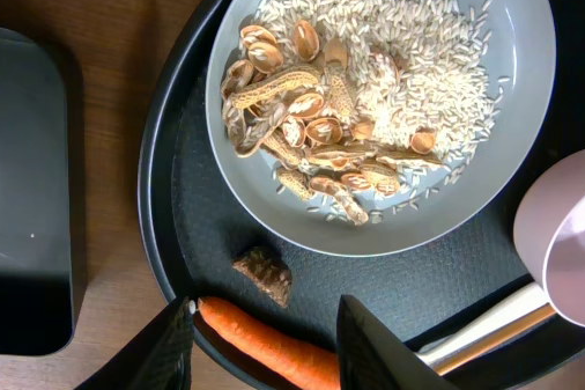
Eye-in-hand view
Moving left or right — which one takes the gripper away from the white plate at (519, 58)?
left
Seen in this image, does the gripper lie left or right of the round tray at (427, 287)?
left
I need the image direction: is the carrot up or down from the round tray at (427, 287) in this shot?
down
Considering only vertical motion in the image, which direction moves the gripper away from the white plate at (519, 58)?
down
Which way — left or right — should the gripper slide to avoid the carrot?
left
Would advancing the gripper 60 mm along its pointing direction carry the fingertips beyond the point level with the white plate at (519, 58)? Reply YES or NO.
NO
